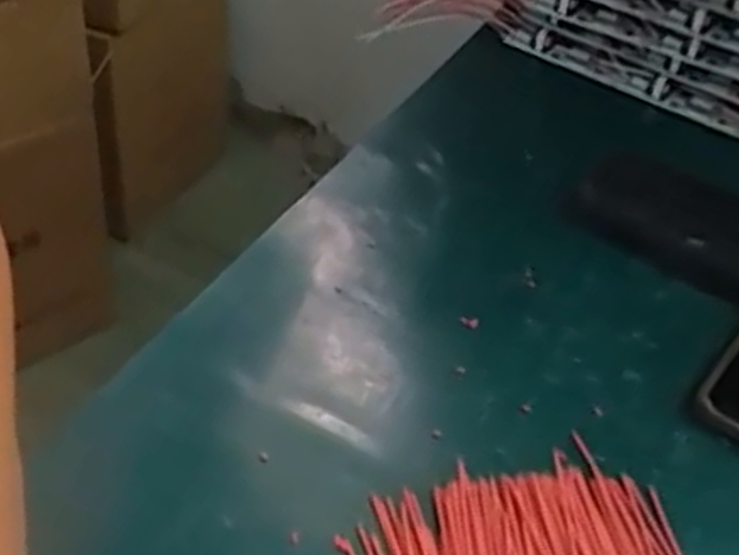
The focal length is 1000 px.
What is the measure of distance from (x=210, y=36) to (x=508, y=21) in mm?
901

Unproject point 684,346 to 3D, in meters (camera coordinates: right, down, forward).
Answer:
(0.125, 0.027, 0.403)

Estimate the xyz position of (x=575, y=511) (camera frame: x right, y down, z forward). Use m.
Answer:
(0.067, 0.077, 0.330)

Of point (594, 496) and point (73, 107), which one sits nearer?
point (594, 496)

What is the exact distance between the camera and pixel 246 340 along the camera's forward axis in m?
0.384

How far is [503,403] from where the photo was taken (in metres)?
0.373

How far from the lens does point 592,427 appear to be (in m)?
0.369

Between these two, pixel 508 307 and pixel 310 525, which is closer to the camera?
pixel 310 525

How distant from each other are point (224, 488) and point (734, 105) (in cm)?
35.3

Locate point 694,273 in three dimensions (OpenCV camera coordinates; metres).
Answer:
(0.139, -0.002, 0.435)

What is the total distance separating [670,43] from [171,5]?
3.129 feet

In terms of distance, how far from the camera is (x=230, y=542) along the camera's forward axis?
31.0 centimetres

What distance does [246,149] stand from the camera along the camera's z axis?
5.796ft

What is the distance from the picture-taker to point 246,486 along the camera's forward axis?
32.8 centimetres

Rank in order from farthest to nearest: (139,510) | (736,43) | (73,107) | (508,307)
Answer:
1. (73,107)
2. (736,43)
3. (508,307)
4. (139,510)

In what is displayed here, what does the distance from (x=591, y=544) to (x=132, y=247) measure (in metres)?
1.248

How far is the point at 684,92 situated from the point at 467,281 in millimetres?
202

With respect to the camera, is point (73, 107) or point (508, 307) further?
point (73, 107)

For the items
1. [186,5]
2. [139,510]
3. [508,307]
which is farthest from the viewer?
[186,5]

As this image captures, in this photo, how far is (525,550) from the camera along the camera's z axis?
0.317 meters

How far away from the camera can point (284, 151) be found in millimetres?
1721

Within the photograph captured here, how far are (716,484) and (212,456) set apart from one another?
0.575ft

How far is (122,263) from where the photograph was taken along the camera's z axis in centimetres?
149.7
